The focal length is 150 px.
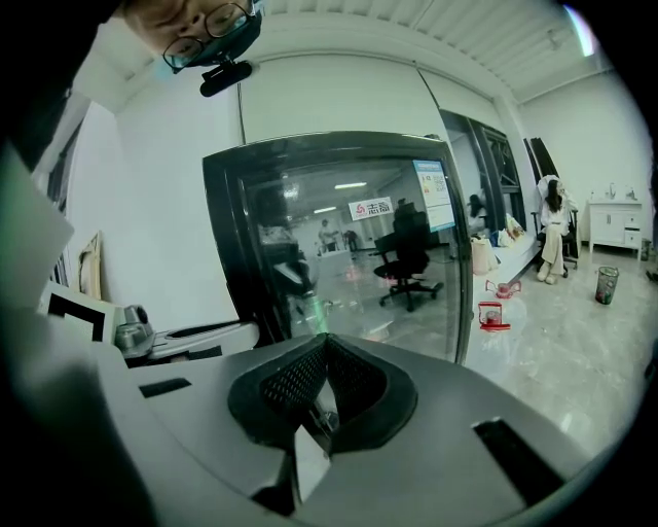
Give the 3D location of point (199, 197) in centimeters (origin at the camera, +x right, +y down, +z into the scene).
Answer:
(-70.3, -34.3, 65.5)

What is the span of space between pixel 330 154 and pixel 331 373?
0.229 metres

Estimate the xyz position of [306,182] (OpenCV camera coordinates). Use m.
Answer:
(-0.029, -0.095, 0.176)

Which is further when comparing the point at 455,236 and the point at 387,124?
the point at 387,124

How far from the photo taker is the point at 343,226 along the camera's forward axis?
0.198 metres

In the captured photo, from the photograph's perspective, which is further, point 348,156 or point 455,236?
point 455,236

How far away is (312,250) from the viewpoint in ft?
0.600

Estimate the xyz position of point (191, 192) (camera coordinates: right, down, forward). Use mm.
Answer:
(-759, -371, 640)

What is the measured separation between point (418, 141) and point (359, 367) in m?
0.316

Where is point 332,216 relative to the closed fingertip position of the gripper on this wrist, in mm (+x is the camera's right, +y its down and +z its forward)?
(10, -108, 82)

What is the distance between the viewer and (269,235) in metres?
0.168

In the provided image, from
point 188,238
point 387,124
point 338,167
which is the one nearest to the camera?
point 338,167

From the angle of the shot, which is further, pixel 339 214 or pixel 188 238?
pixel 188 238

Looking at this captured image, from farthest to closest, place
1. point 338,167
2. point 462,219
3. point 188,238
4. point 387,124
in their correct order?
point 387,124
point 188,238
point 462,219
point 338,167

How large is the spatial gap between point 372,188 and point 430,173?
11.5 centimetres

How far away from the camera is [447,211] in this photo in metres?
0.223

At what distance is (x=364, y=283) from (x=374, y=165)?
0.171 m

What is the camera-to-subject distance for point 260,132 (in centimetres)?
79.3

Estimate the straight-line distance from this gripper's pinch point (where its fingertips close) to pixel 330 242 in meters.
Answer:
0.116

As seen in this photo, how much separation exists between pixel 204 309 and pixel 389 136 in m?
1.058

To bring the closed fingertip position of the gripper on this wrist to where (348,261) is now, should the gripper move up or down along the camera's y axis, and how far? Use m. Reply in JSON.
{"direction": "up", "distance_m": 0.052}

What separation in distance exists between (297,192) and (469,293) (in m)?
0.356

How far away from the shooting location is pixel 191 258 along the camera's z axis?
0.675 metres

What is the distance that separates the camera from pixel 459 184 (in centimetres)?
22.0

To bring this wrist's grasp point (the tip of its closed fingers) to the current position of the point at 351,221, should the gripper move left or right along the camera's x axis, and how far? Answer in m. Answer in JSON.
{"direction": "right", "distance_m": 0.034}

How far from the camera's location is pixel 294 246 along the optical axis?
0.173 m

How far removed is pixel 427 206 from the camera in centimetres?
21.7
